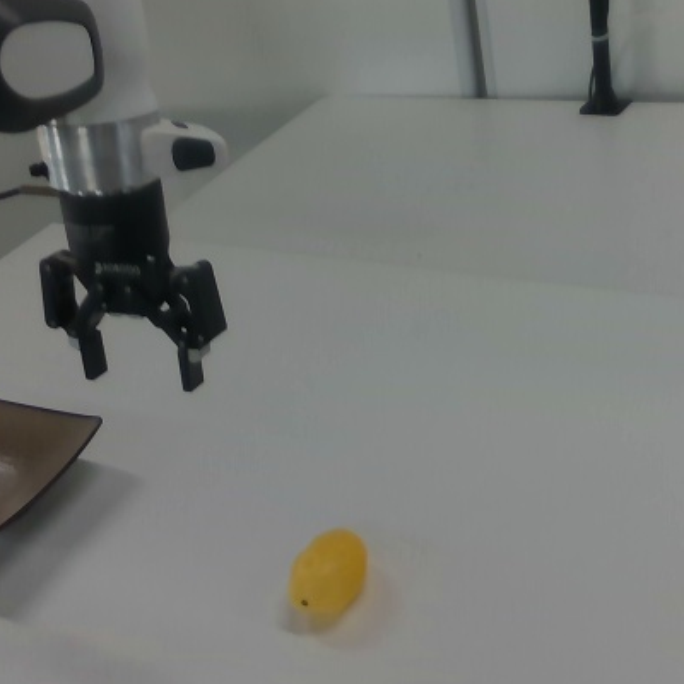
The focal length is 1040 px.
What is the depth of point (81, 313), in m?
0.82
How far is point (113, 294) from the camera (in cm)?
80.4
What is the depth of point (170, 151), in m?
0.75
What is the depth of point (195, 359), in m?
0.81
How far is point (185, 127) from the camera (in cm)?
76.5
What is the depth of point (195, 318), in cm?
78.3
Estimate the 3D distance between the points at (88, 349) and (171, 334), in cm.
8.8
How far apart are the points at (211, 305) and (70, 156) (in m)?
0.15
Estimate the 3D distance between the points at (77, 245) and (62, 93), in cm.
14.0
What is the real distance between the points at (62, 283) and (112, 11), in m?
0.23
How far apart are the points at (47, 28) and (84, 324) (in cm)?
26.1
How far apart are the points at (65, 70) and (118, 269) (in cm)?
17.9
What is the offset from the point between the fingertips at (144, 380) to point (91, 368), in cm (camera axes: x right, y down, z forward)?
-4.4, -1.0, 0.4
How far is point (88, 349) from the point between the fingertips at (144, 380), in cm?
5.2
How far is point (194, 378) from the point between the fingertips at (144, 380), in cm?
5.4
